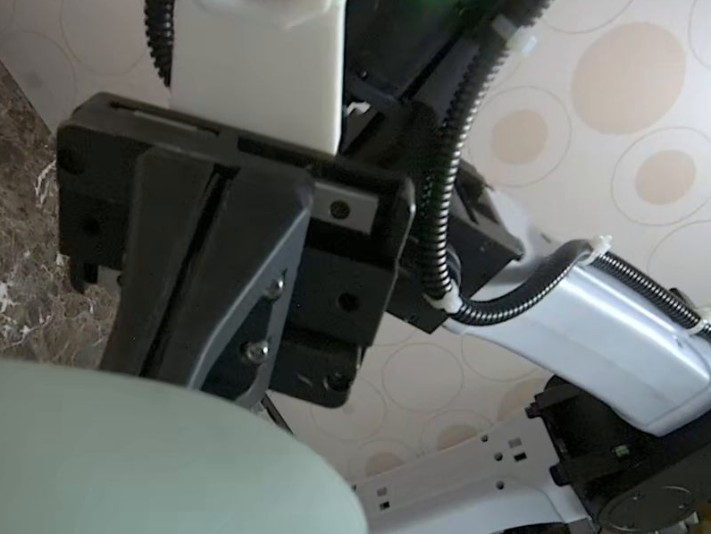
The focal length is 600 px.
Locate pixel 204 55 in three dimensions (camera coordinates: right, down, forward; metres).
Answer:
(-0.040, -0.052, 0.153)

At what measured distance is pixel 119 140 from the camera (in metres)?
0.152

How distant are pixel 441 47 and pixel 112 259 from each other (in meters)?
0.133

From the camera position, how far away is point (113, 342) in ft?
0.382

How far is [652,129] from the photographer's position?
680 mm

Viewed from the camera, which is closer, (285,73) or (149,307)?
(149,307)

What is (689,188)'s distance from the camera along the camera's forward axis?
708 mm

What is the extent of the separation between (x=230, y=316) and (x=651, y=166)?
67.0 cm

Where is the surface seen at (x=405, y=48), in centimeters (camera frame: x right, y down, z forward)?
(1.6, -7.2, 21.4)

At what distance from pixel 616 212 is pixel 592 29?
191 millimetres

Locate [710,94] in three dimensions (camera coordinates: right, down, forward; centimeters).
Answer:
(34.5, -16.3, 66.4)

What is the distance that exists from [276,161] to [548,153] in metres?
0.574

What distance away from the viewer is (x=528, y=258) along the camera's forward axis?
29.8 centimetres

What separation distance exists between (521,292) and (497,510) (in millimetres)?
205

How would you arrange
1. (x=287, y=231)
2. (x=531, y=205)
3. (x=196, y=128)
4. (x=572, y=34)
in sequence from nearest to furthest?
(x=287, y=231) < (x=196, y=128) < (x=572, y=34) < (x=531, y=205)

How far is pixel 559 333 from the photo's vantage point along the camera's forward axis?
13.11 inches

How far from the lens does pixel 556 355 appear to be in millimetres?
343

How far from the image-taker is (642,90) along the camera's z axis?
2.174 feet

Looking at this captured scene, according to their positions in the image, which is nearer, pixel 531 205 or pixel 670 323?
pixel 670 323

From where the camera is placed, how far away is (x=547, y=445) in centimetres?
44.5

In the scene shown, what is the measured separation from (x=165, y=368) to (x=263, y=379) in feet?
0.187

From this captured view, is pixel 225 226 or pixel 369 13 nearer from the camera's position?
pixel 225 226

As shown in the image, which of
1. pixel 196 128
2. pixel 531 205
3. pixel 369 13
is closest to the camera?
pixel 196 128
